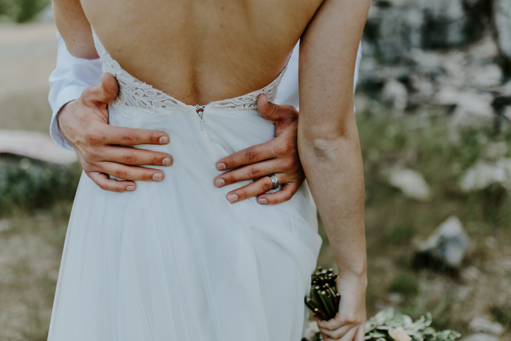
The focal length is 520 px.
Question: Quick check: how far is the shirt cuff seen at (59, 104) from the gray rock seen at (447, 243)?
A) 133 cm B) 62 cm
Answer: A

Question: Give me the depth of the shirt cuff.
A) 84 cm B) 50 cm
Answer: A

